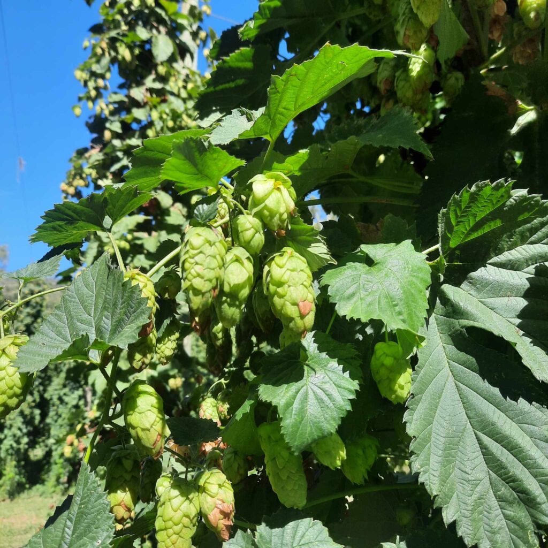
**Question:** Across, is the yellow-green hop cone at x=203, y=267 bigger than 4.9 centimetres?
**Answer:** Nope.

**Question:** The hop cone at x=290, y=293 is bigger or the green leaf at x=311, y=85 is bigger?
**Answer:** The green leaf.

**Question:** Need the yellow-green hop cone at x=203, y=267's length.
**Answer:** About 4 centimetres.

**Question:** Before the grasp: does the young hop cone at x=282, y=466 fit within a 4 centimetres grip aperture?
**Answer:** Yep.

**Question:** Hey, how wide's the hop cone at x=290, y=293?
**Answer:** About 2 centimetres.

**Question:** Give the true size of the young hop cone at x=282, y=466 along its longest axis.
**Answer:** About 5 centimetres.

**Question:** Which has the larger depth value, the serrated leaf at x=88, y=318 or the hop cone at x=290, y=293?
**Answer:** The serrated leaf.

